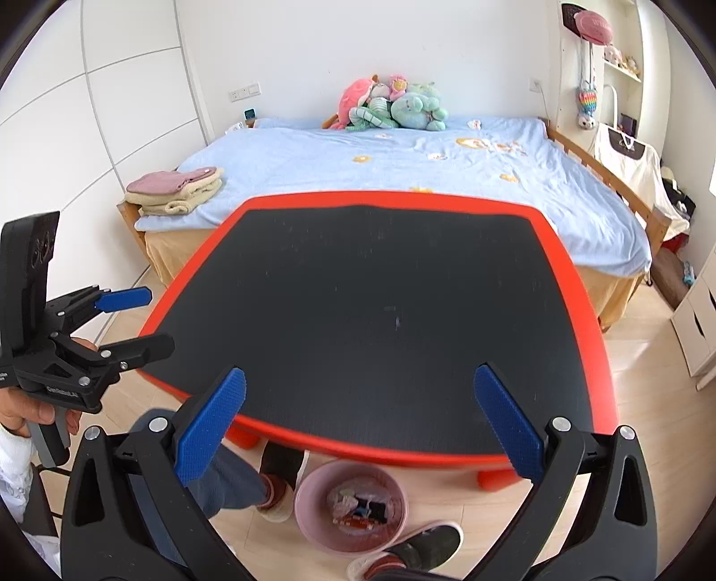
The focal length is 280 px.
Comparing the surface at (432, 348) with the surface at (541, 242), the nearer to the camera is the surface at (432, 348).
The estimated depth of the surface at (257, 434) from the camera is 28.0 centimeters.
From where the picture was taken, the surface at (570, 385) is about 24.1 centimeters away.
